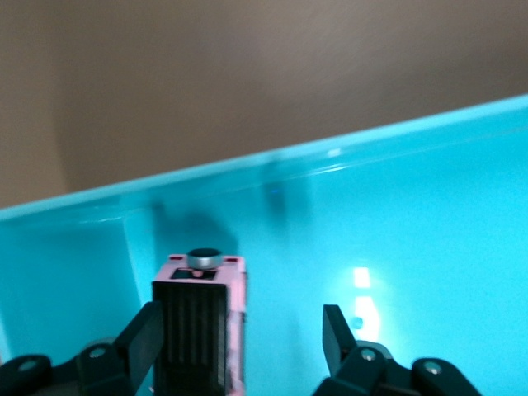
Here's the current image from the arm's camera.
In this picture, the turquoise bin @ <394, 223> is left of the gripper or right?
right
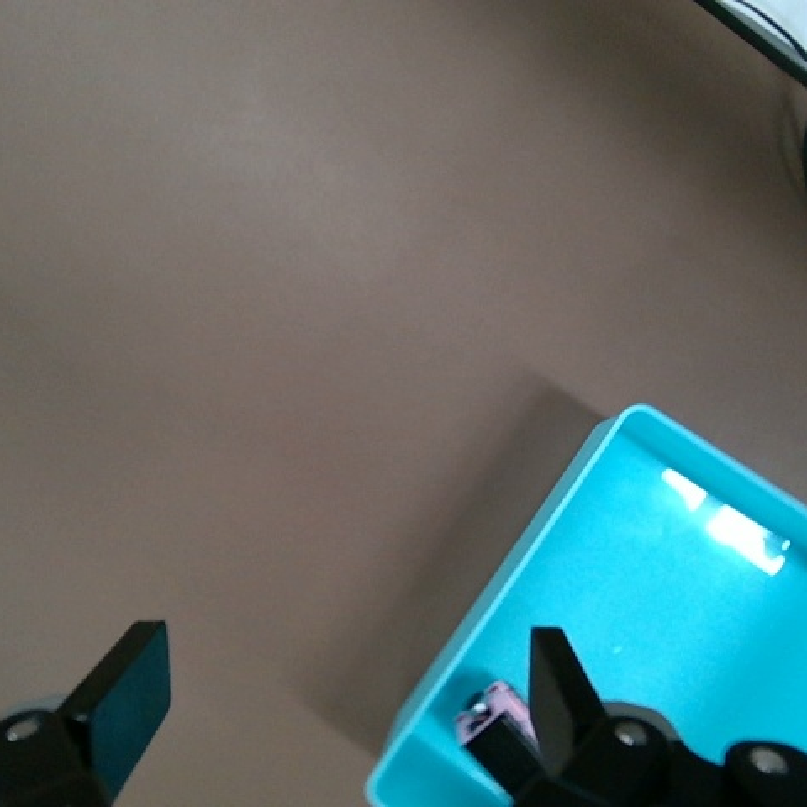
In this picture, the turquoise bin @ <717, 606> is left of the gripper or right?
right
